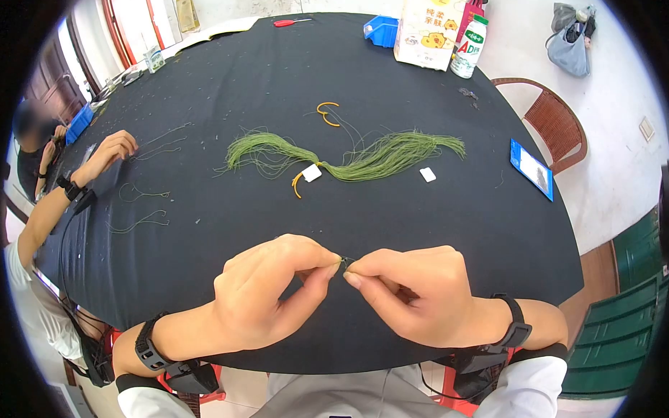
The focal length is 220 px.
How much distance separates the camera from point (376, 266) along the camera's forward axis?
0.132 m

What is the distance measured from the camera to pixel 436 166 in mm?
296

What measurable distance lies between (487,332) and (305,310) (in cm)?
14.6

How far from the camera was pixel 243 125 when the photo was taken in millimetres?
315

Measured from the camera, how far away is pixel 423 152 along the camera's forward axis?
30.4 centimetres

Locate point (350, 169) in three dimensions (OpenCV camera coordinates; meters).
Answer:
(0.020, -0.051, 0.281)

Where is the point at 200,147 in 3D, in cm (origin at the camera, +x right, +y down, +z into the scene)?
(-21.0, -9.7, 29.1)

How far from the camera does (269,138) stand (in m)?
0.300

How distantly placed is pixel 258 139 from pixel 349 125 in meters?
0.136

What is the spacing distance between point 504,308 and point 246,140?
1.245 ft

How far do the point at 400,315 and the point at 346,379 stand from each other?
27.0cm

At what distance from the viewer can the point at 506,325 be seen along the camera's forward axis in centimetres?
13.5

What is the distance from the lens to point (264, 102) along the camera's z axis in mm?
346

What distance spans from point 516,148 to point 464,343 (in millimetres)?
409

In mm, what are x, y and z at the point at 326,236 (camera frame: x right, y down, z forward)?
(-9, 30, 242)

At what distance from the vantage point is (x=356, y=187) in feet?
0.889

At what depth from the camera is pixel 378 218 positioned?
10.00 inches
